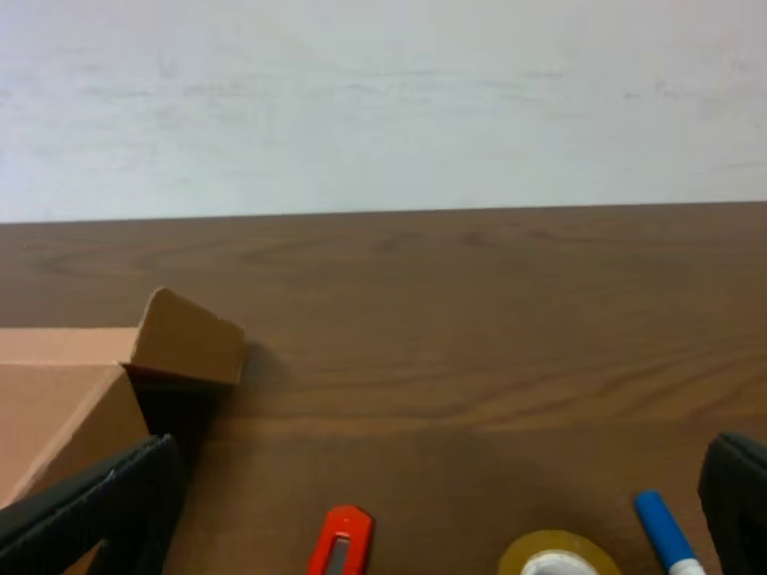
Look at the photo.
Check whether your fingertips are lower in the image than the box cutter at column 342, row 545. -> no
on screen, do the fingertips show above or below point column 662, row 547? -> above
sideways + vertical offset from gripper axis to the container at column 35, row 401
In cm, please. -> left 18.8 cm, down 8.1 cm
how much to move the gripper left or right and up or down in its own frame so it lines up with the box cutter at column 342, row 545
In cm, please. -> left 4.4 cm, down 15.2 cm
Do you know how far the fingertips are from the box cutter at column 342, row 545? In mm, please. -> 191 mm
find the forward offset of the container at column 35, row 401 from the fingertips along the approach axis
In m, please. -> 0.126 m
